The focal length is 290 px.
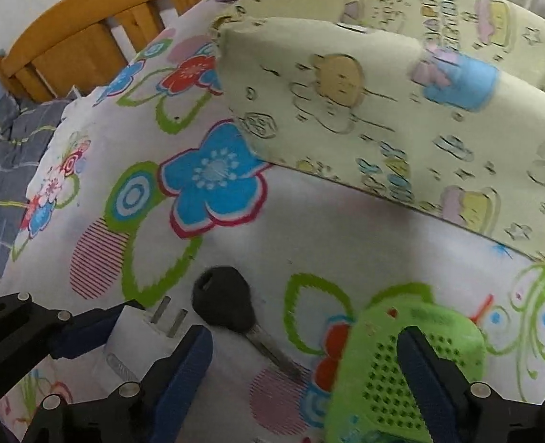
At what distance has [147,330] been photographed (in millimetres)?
125

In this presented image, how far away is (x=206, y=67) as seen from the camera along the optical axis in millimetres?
265

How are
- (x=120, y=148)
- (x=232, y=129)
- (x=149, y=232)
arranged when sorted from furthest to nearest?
(x=120, y=148) > (x=232, y=129) > (x=149, y=232)

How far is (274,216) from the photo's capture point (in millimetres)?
168

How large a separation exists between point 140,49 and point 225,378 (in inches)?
28.79

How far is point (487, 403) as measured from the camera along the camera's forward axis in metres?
0.051

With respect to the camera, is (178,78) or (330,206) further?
(178,78)

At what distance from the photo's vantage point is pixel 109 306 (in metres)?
0.162

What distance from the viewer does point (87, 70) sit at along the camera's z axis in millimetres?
644

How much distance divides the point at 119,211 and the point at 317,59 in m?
0.170

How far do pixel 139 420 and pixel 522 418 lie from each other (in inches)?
4.17

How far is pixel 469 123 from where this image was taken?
3.26 inches

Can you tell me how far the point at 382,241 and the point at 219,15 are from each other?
0.139 m

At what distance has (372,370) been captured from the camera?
11.3 centimetres

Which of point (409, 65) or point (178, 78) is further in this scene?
point (178, 78)

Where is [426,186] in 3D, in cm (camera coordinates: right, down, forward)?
(7.2, -1.8, 12.5)

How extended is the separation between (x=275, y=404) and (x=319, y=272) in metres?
0.071

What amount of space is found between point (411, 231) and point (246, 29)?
0.128 metres

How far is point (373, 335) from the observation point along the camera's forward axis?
0.120 meters

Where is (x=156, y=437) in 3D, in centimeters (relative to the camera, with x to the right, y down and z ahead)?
(-3.3, 5.6, 5.9)

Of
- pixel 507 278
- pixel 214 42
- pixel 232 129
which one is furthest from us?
pixel 232 129

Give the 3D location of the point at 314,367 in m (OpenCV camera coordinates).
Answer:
(0.019, 0.069, 0.126)

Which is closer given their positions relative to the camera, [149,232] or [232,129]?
[149,232]
